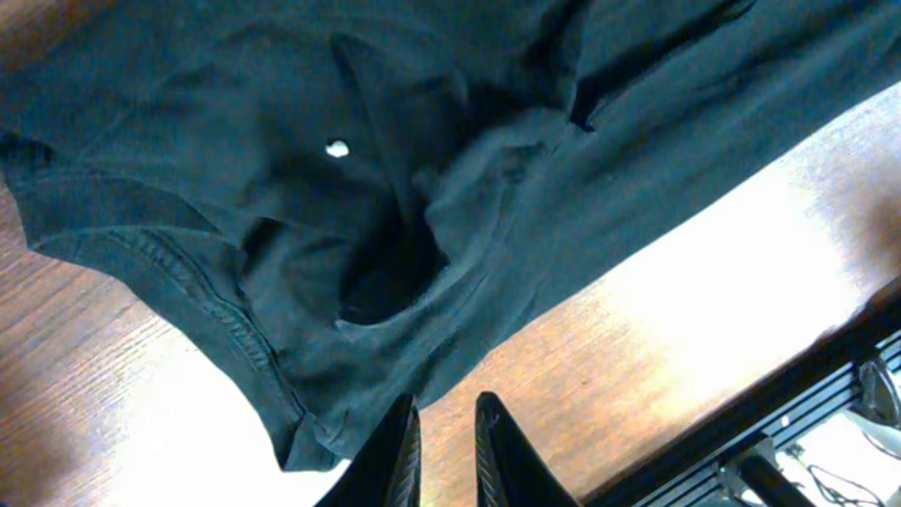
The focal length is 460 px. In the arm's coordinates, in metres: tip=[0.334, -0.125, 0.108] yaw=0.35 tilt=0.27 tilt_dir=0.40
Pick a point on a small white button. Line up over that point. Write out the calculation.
Small white button: at (335, 148)
Spot straight below the gripper: (381, 226)
Offset right in the image ≈ -0.015 m
Offset up in the image ≈ 0.034 m
Image right, in the arm's axes = (cos(yaw), sin(yaw)) = (cos(0.35), sin(0.35)) = (0.939, 0.343)
Image up, in the arm's axes = (-sin(yaw), cos(yaw)) = (-0.343, 0.939)
Move = offset right * image right + offset up * image up = -0.015 * (0.939, 0.343) + 0.034 * (-0.343, 0.939) = (-0.026, 0.027) m
Goal = tip + move = (0.334, -0.125) + (-0.026, 0.027) = (0.308, -0.098) m
Distance to move = sqrt((-0.026)^2 + 0.027^2) = 0.037 m
Lined up before moving (within 0.02 m)? 0.037 >= 0.02, so no
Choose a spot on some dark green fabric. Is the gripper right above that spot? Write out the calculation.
Dark green fabric: at (549, 121)
Spot straight below the gripper: (381, 226)
Offset right in the image ≈ 0.070 m
Offset up in the image ≈ 0.042 m
Image right, in the arm's axes = (cos(yaw), sin(yaw)) = (cos(0.35), sin(0.35)) = (0.939, 0.343)
Image up, in the arm's axes = (-sin(yaw), cos(yaw)) = (-0.343, 0.939)
Move = offset right * image right + offset up * image up = 0.070 * (0.939, 0.343) + 0.042 * (-0.343, 0.939) = (0.051, 0.063) m
Goal = tip + move = (0.334, -0.125) + (0.051, 0.063) = (0.385, -0.062) m
Distance to move = sqrt(0.051^2 + 0.063^2) = 0.081 m
Lined up (within 0.02 m)? 0.081 >= 0.02, so no
